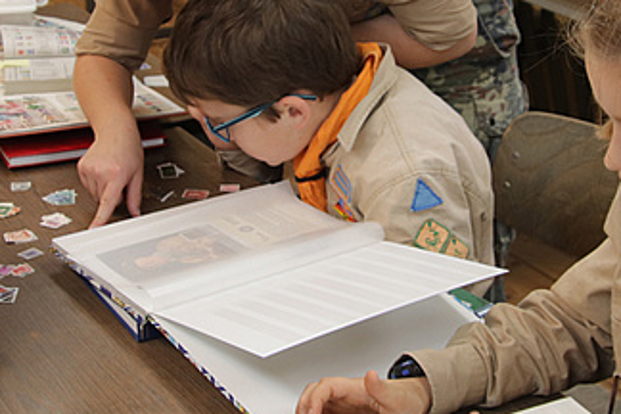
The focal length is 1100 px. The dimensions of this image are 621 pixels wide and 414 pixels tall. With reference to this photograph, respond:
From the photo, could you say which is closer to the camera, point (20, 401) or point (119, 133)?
point (20, 401)

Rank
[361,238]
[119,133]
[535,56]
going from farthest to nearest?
[535,56], [119,133], [361,238]

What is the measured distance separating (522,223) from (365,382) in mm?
724

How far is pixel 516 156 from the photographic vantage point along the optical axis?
1.74 m

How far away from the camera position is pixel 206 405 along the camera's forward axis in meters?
1.17

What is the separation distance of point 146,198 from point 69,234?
0.66 ft

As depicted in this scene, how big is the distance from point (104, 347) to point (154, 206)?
1.38 ft

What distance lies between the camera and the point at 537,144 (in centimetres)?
172

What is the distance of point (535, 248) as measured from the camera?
3310mm

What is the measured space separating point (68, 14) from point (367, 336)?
1542 millimetres

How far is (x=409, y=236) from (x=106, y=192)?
1.51 feet

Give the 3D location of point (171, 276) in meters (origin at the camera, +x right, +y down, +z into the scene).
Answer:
(-0.17, 0.08, 1.32)

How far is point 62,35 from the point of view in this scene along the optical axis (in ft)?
7.18

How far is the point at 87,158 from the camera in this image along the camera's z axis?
5.46 ft

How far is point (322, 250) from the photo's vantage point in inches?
53.8

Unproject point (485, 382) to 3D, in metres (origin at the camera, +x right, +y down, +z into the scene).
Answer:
(0.18, 0.18, 1.16)

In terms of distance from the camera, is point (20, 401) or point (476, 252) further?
point (476, 252)

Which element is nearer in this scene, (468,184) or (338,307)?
(338,307)

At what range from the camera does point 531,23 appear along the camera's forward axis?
3965 millimetres

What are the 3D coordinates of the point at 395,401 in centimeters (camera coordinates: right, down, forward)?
(9, 19, 111)

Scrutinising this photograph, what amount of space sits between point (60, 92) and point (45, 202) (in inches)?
15.5

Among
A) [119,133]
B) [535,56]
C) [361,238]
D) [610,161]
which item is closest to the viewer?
[610,161]

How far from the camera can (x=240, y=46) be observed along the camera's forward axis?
151 centimetres
